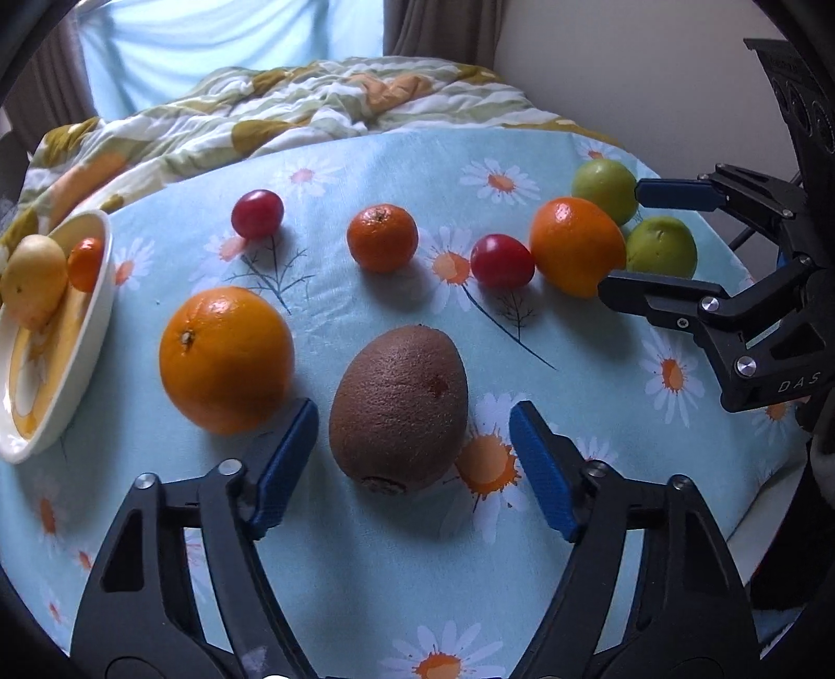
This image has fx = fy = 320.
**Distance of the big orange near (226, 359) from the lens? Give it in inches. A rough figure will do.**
~4 inches

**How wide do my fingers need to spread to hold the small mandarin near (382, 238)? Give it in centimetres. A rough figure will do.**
~3 centimetres

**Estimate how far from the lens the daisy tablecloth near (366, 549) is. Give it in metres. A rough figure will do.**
~0.10 metres

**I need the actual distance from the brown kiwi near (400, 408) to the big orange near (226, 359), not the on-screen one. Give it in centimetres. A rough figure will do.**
~6 centimetres

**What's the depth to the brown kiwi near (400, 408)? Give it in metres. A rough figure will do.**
~0.10 metres

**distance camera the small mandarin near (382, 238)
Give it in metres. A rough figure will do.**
~0.15 metres

